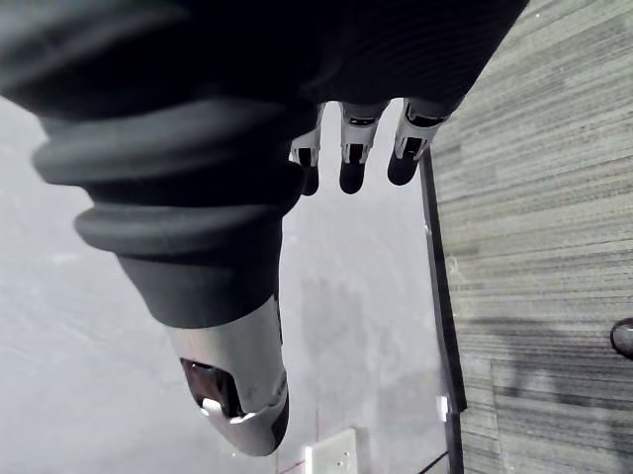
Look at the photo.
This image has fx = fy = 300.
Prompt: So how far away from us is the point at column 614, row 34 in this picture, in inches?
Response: 20.4 inches

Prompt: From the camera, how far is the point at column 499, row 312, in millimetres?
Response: 603 millimetres

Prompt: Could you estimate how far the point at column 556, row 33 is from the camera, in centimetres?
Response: 58.5 centimetres

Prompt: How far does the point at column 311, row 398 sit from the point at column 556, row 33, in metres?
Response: 0.812 metres

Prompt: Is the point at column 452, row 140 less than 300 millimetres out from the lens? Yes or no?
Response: No

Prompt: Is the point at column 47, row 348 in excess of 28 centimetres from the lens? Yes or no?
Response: No

